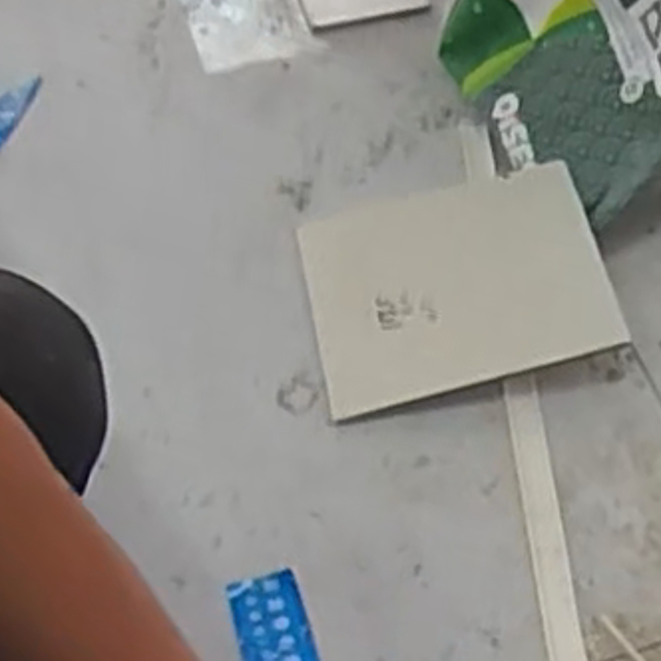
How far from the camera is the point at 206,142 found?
3.382 ft

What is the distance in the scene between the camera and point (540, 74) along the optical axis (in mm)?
1004

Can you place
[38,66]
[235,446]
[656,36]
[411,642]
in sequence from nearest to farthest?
[411,642]
[235,446]
[656,36]
[38,66]

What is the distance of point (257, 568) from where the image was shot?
80.4cm

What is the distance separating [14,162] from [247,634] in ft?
1.435

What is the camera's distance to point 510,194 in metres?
0.958

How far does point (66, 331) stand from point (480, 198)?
1.569 ft

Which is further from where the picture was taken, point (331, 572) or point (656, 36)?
point (656, 36)

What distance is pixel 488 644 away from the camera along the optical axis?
2.549ft

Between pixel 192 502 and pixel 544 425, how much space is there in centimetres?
24.5

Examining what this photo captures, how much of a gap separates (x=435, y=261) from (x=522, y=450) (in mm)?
164

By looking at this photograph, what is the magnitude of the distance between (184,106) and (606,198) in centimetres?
36.4

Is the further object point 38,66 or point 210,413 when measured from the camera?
point 38,66

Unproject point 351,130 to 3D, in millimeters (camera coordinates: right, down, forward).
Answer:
(18, -167, 1036)

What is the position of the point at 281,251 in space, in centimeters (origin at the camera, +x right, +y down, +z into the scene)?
(-3.7, -6.0, 95.8)

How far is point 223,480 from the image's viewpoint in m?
0.845

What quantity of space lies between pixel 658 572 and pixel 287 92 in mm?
514

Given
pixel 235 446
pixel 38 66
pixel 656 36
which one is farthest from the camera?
pixel 38 66

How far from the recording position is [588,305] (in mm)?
888

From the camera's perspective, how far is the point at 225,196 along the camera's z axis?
0.995 m

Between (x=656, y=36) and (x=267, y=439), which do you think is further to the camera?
(x=656, y=36)

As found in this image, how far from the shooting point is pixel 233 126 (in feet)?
3.425

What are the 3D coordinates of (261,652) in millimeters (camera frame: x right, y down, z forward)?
(-41, 194, 766)
